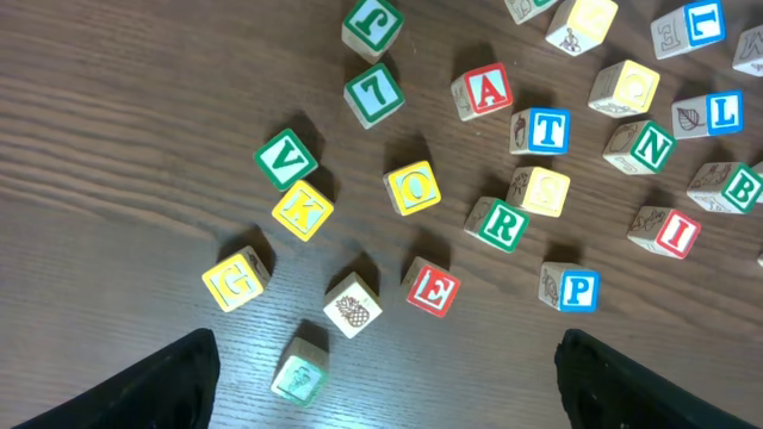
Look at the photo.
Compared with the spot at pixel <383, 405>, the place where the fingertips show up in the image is higher.
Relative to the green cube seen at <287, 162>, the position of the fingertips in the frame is lower.
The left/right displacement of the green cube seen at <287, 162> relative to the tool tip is 6.1 centimeters left.
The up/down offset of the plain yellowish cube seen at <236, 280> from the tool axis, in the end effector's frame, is 7.7 centimeters down.
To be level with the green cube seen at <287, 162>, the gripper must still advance 16.7 centimeters.
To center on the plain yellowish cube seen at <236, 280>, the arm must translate left.
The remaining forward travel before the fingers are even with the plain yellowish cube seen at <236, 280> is 13.5 centimeters.
